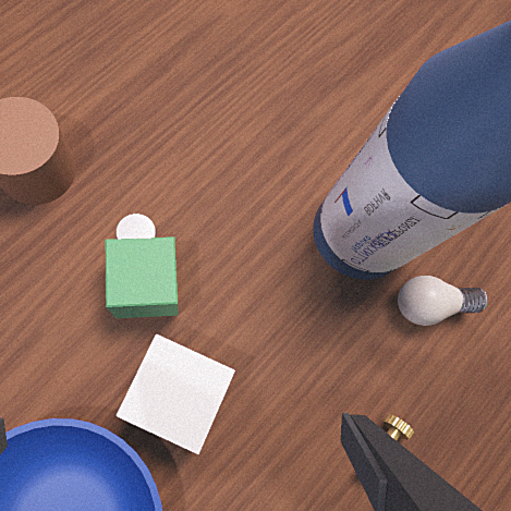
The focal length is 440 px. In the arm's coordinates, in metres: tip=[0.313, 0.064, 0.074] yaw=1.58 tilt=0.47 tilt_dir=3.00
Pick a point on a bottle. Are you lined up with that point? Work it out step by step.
Bottle: pixel (466, 137)
Where the gripper would land: (177, 413)
Offset right in the image ≈ 0.088 m
Offset up in the image ≈ 0.083 m
Image right, in the arm's axes = (cos(yaw), sin(yaw)) = (cos(1.58), sin(1.58)) = (-0.009, 1.000)
Image up, in the arm's axes = (-sin(yaw), cos(yaw)) = (-1.000, -0.009)
Move = offset right × image right + offset up × image up = 0.088 × (-0.009, 1.000) + 0.083 × (-1.000, -0.009) = (-0.084, 0.087) m
New position = tip + move = (0.313, 0.064) + (-0.084, 0.087) = (0.229, 0.151) m
Distance to move = √((-0.084)² + 0.087²) = 0.121 m
Lined up (within 0.02 m)? 0.121 ≥ 0.02, so no
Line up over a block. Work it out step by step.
Block: pixel (175, 393)
Where the gripper would land: (177, 413)
Offset right in the image ≈ -0.001 m
Offset up in the image ≈ 0.009 m
Image right, in the arm's axes = (cos(yaw), sin(yaw)) = (cos(1.58), sin(1.58)) = (-0.009, 1.000)
Image up, in the arm's axes = (-sin(yaw), cos(yaw)) = (-1.000, -0.009)
Move = offset right × image right + offset up × image up = -0.001 × (-0.009, 1.000) + 0.009 × (-1.000, -0.009) = (-0.009, -0.001) m
New position = tip + move = (0.313, 0.064) + (-0.009, -0.001) = (0.304, 0.063) m
Distance to move = √((-0.009)² + (-0.001)²) = 0.009 m
Lined up before moving (within 0.02 m)? 0.009 < 0.02, so yes
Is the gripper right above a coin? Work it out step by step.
Coin: pixel (135, 227)
Where the gripper would land: (177, 413)
Offset right in the image ≈ -0.024 m
Offset up in the image ≈ 0.099 m
Image right, in the arm's axes = (cos(yaw), sin(yaw)) = (cos(1.58), sin(1.58)) = (-0.009, 1.000)
Image up, in the arm's axes = (-sin(yaw), cos(yaw)) = (-1.000, -0.009)
Move = offset right × image right + offset up × image up = -0.024 × (-0.009, 1.000) + 0.099 × (-1.000, -0.009) = (-0.099, -0.025) m
New position = tip + move = (0.313, 0.064) + (-0.099, -0.025) = (0.214, 0.039) m
Distance to move = √((-0.099)² + (-0.025)²) = 0.102 m
Lined up (within 0.02 m)? 0.102 ≥ 0.02, so no
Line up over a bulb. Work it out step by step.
Bulb: pixel (437, 300)
Where the gripper would land: (177, 413)
Offset right in the image ≈ 0.129 m
Offset up in the image ≈ 0.053 m
Image right, in the arm's axes = (cos(yaw), sin(yaw)) = (cos(1.58), sin(1.58)) = (-0.009, 1.000)
Image up, in the arm's axes = (-sin(yaw), cos(yaw)) = (-1.000, -0.009)
Move = offset right × image right + offset up × image up = 0.129 × (-0.009, 1.000) + 0.053 × (-1.000, -0.009) = (-0.054, 0.129) m
New position = tip + move = (0.313, 0.064) + (-0.054, 0.129) = (0.259, 0.193) m
Distance to move = √((-0.054)² + 0.129²) = 0.140 m
Lined up before moving (within 0.02 m)? 0.140 ≥ 0.02, so no
